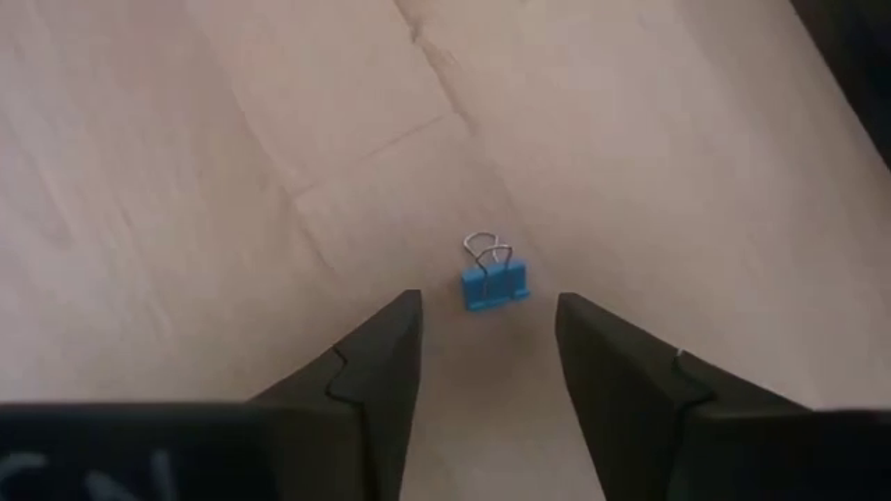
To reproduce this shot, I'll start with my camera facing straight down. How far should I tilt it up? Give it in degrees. about 7 degrees
